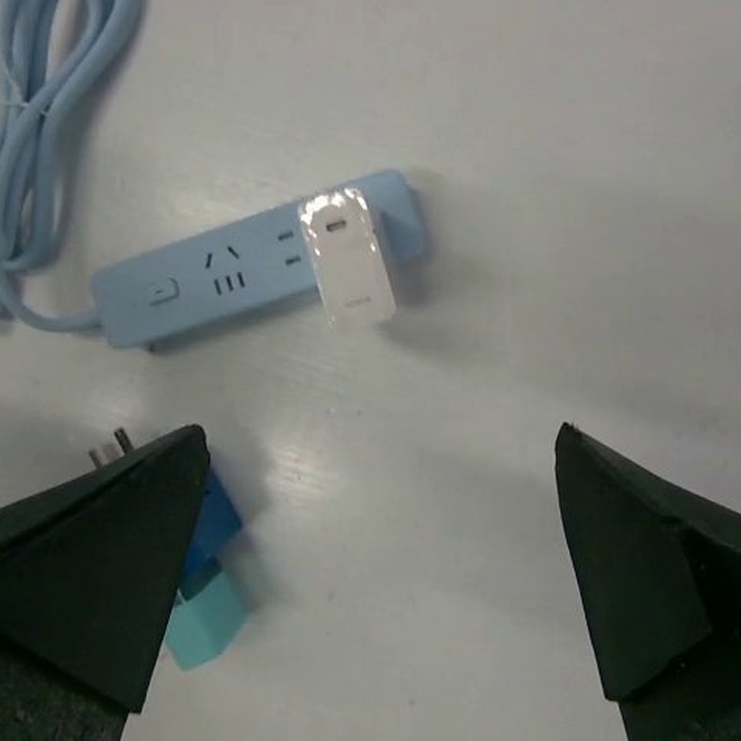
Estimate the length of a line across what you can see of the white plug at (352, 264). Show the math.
Real size ≈ 5.4 cm
Endpoints: (332, 192), (369, 323)
Apparent size = √((369 − 332)² + (323 − 192)²) = 136 px
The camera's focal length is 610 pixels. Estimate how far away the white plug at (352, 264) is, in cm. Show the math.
Depth = focal length × real size / apparent size = 610 × 5.4 / 136 = 24.2 cm
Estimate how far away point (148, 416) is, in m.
0.34
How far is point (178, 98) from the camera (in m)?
0.33
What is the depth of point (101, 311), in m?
0.31
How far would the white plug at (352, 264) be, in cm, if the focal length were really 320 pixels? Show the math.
Depth = focal length × real size / apparent size = 320 × 5.4 / 136 = 12.7 cm
